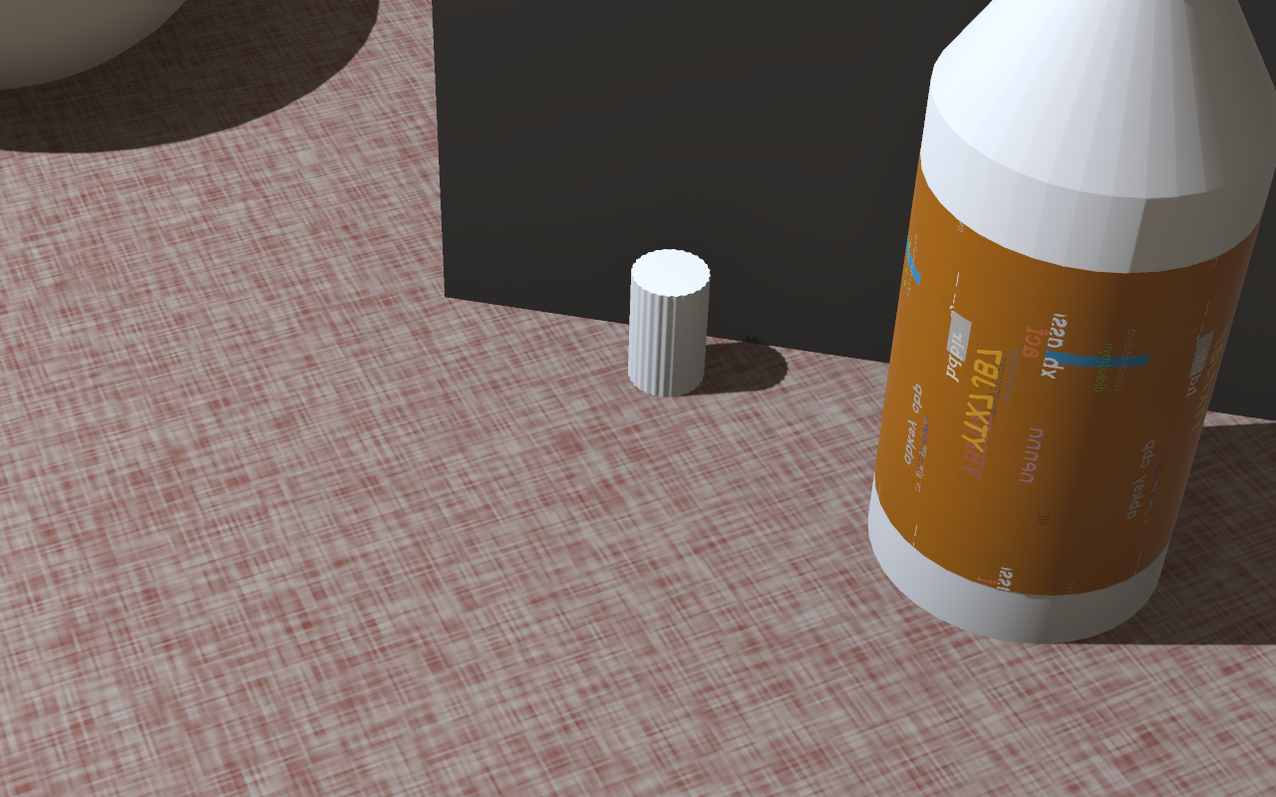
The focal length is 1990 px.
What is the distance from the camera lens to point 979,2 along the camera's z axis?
16.96 inches

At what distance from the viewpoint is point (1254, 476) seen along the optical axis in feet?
1.54

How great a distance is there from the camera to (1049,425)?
388mm

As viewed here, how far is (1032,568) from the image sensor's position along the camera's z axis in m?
0.41

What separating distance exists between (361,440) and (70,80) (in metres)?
0.19

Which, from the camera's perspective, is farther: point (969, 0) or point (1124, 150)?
point (969, 0)

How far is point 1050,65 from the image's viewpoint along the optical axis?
1.161 feet

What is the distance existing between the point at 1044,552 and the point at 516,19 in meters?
0.17

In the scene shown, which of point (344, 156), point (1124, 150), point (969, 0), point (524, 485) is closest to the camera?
point (1124, 150)

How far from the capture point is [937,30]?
1.434ft

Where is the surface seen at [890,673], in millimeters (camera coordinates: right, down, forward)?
(53, 58, 420)

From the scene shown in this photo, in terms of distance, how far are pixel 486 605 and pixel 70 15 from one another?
0.711 ft

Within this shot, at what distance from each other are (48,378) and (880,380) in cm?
20.4

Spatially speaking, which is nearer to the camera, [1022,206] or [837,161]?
[1022,206]

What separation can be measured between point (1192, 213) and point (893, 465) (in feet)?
0.31

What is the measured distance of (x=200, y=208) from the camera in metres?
0.54

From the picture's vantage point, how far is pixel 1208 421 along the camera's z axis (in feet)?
1.59

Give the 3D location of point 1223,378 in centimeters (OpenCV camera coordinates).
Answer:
(14.1, -0.5, 48.1)

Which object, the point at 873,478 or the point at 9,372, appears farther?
the point at 9,372

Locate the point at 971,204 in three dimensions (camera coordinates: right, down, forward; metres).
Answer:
(0.062, -0.036, 0.370)

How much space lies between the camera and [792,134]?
0.46m

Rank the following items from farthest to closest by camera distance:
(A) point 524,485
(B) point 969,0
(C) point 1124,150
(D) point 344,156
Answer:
(D) point 344,156
(A) point 524,485
(B) point 969,0
(C) point 1124,150

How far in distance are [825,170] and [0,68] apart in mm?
236
